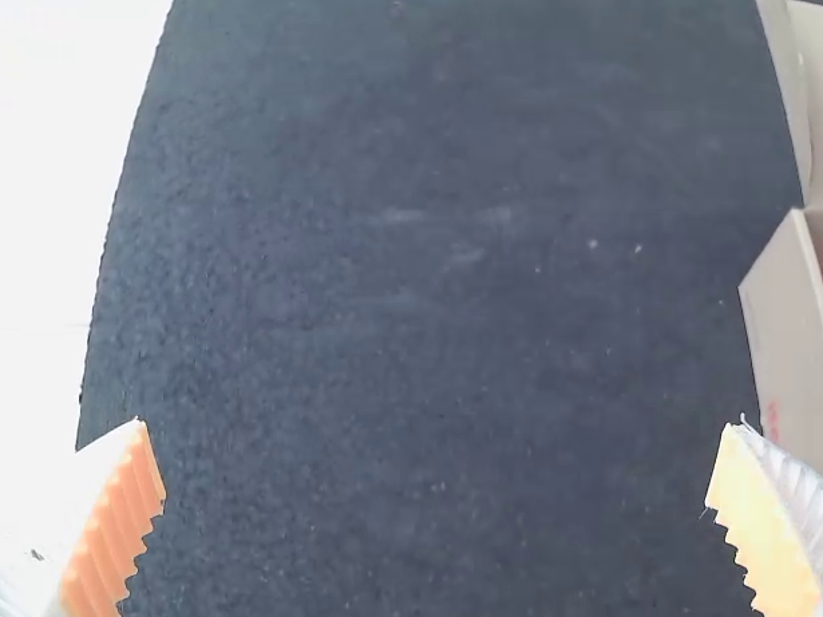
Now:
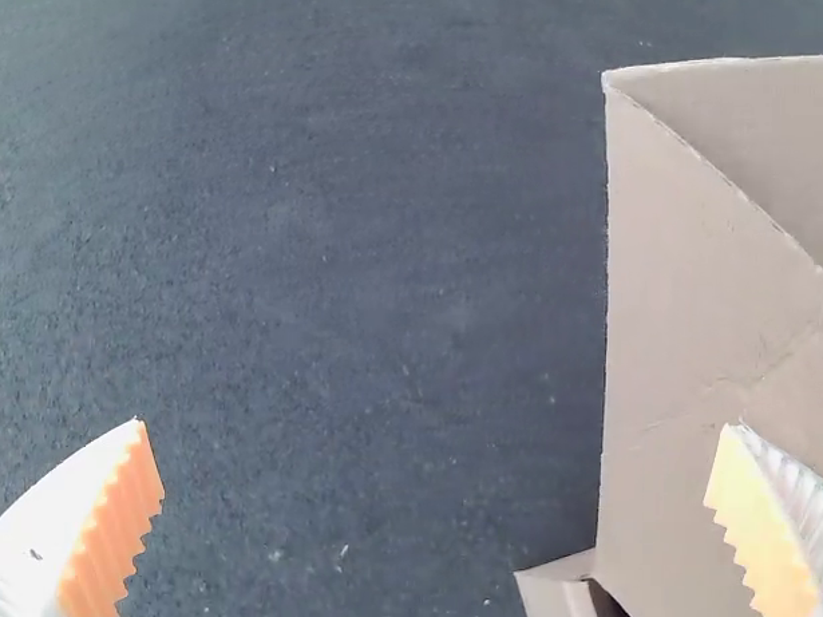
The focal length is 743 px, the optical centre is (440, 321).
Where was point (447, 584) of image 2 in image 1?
[697, 284]
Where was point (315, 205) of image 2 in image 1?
[631, 70]
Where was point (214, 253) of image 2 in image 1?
[567, 78]
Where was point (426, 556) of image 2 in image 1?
[686, 264]
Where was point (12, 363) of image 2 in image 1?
[406, 107]
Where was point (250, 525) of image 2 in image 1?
[578, 223]
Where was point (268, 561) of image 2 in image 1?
[586, 246]
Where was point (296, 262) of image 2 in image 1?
[619, 95]
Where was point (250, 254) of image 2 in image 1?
[591, 84]
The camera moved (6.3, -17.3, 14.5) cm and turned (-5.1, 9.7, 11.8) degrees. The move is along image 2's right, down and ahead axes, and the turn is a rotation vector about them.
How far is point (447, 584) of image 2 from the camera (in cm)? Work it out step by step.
Match in image 1: (697, 284)
Lens distortion: too large to triangulate
Depth ≈ 25.6 cm
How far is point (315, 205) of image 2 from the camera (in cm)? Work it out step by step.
Match in image 1: (631, 70)
Lens distortion: too large to triangulate
Depth ≈ 30.2 cm
